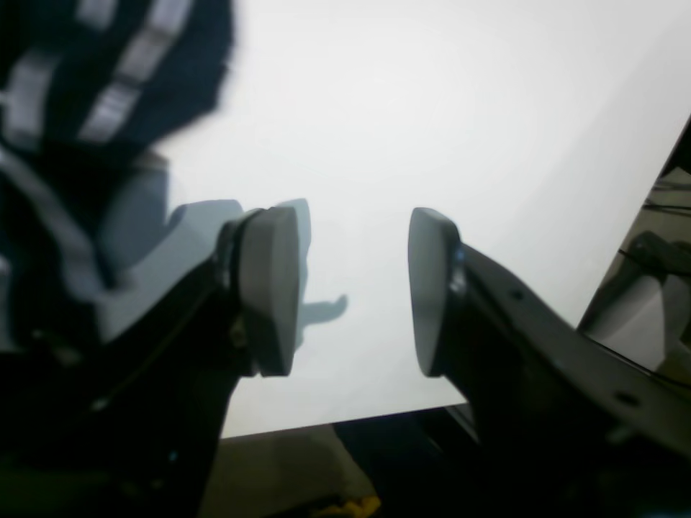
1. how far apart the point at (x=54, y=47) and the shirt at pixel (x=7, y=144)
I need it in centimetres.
3.8 cm.
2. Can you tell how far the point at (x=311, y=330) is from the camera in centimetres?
23.4 cm.
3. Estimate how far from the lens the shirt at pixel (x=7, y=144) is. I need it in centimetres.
14.5 cm.
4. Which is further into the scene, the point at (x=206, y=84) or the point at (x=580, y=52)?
The point at (x=580, y=52).
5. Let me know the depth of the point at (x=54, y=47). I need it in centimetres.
13.8 cm.
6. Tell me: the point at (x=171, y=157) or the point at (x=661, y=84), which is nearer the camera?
The point at (x=171, y=157).
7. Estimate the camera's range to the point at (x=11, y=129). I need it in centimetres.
14.4 cm.
